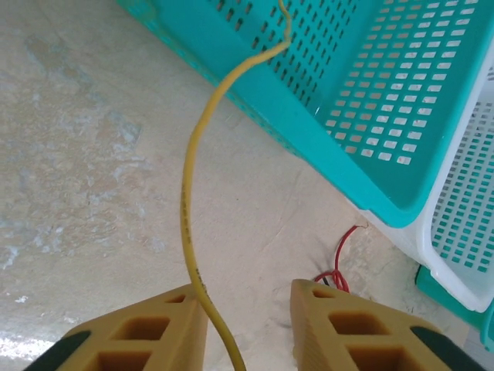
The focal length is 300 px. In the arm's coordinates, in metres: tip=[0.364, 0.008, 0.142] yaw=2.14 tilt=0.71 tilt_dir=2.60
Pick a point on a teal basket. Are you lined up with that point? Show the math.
Teal basket: pixel (366, 96)
Where the gripper would land, going straight down: (125, 211)
Error right in the image: about 0.191 m
Error up in the image: about 0.082 m
Image right, in the arm's axes = (cos(yaw), sin(yaw)) = (cos(2.14), sin(2.14)) = (-0.539, 0.842)
Image up, in the arm's axes = (-sin(yaw), cos(yaw)) = (-0.842, -0.539)
Move = error right * image right + error up * image up = 0.191 * (-0.539, 0.842) + 0.082 * (-0.842, -0.539) = (-0.172, 0.117) m
Goal = tip + move = (0.364, 0.008) + (-0.172, 0.117) = (0.192, 0.125) m
Distance to move = sqrt((-0.172)^2 + 0.117^2) = 0.208 m
Lined up (within 0.02 m)? 0.208 >= 0.02, so no
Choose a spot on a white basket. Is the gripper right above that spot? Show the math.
White basket: pixel (450, 239)
Where the gripper would land, going straight down: (125, 211)
Error right in the image: about 0.406 m
Error up in the image: about -0.090 m
Image right, in the arm's axes = (cos(yaw), sin(yaw)) = (cos(2.14), sin(2.14)) = (-0.539, 0.842)
Image up, in the arm's axes = (-sin(yaw), cos(yaw)) = (-0.842, -0.539)
Move = error right * image right + error up * image up = 0.406 * (-0.539, 0.842) + (-0.090) * (-0.842, -0.539) = (-0.143, 0.390) m
Goal = tip + move = (0.364, 0.008) + (-0.143, 0.390) = (0.221, 0.398) m
Distance to move = sqrt((-0.143)^2 + 0.390^2) = 0.415 m
Lined up (within 0.02 m)? 0.415 >= 0.02, so no
